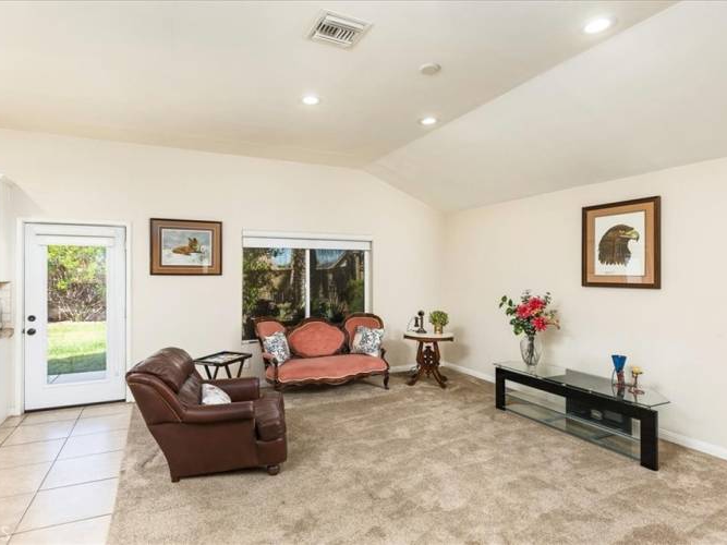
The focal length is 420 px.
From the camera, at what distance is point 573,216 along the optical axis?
4790 mm

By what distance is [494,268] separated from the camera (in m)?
5.82

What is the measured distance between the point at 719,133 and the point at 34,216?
631 cm

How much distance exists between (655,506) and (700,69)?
284 cm

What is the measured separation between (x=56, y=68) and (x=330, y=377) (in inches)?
150

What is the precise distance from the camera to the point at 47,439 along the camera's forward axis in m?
3.60

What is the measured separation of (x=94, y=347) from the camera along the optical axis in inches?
181

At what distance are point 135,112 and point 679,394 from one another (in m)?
5.54

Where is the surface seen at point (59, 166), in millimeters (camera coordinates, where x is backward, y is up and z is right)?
(-4354, 1165, -3342)

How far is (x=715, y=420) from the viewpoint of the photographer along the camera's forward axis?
359cm

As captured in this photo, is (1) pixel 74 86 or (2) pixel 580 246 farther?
(2) pixel 580 246

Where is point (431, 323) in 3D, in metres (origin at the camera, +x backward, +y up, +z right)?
(-6.15, -0.74, 0.97)

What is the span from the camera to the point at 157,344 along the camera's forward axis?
4.81 m

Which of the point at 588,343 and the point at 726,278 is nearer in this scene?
the point at 726,278

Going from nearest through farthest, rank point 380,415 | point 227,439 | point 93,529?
point 93,529
point 227,439
point 380,415

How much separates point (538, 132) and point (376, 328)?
3.08 m

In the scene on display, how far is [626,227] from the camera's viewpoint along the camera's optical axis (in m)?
4.23

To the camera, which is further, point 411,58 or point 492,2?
point 411,58

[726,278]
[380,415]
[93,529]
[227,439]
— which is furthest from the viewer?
[380,415]

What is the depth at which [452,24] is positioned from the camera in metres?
2.59

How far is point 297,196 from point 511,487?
4191mm

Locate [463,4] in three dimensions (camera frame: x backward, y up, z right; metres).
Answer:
(-2.41, 1.52, 0.56)

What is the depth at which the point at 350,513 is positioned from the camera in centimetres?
257
